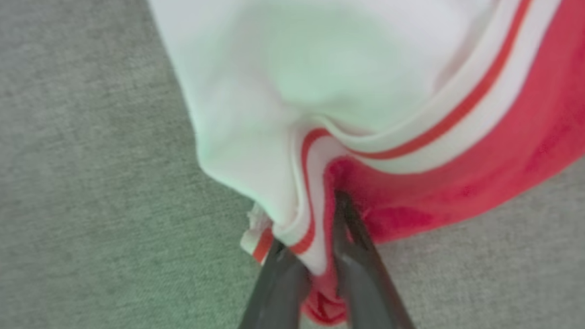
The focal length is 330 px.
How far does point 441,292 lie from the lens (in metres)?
0.11

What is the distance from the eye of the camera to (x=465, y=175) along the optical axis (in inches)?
3.59

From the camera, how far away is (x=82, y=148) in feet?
0.34

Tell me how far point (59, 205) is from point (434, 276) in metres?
0.12

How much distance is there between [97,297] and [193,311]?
0.101ft

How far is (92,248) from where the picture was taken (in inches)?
4.37

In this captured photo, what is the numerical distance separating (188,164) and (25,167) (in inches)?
1.90

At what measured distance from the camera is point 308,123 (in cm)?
9.0

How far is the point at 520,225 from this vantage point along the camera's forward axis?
10.7 centimetres

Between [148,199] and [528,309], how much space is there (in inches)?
5.46

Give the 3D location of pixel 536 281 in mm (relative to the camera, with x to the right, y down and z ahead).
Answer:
(88, 43, 112)

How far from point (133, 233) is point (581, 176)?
0.491ft

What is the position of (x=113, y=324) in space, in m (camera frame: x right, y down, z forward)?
(-0.058, 0.053, 0.115)

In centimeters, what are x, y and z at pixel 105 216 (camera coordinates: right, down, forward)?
(-5.8, 1.6, 10.9)

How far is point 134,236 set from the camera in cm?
11.0

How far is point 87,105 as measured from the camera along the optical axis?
103 mm

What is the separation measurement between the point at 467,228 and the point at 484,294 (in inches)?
1.07

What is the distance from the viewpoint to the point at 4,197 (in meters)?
0.11
